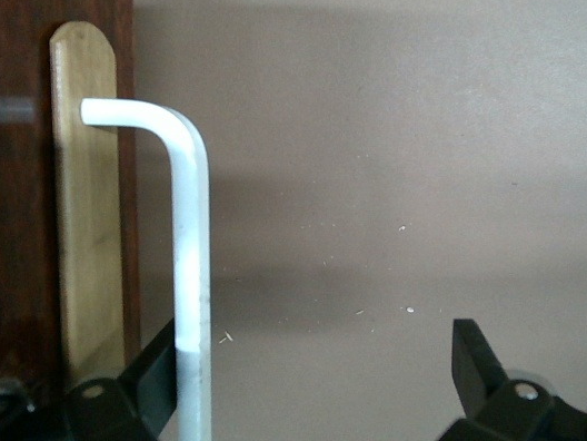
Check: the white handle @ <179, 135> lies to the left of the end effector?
yes
